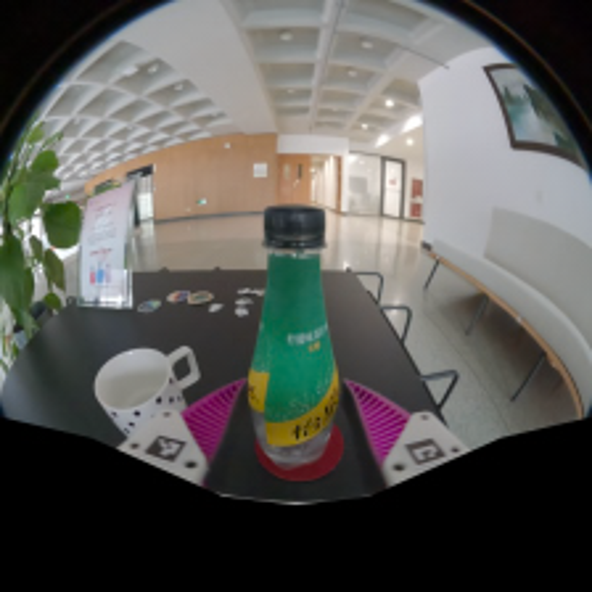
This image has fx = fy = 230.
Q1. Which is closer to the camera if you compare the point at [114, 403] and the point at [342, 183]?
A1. The point at [114, 403] is the nearer one.

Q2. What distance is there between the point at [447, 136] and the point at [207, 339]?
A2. Looks like 328.4 cm.

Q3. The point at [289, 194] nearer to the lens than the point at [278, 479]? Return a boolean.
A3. false

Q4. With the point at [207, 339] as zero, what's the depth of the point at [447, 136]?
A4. 148.2 cm more distance.

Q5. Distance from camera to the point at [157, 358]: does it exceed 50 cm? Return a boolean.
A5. false

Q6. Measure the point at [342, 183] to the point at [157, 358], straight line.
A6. I'd say 811.4 cm.

